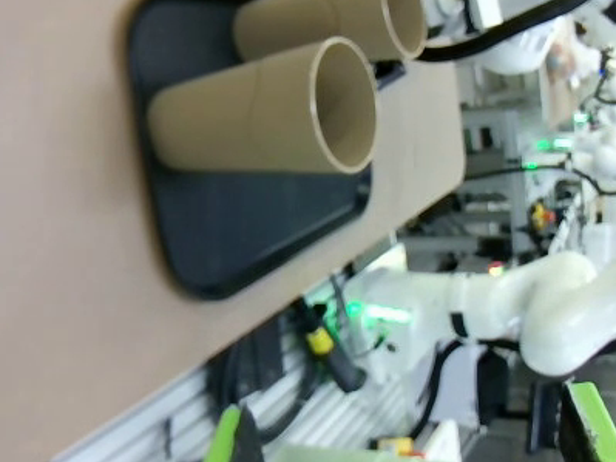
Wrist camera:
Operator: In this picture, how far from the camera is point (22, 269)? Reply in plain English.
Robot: About 12.9 inches from the camera.
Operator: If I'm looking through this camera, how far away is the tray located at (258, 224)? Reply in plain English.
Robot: The depth is 20.8 inches.
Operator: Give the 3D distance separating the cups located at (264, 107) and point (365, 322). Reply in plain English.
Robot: Close to 26.0 inches.
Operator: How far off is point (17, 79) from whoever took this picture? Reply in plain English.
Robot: 12.6 inches or so.
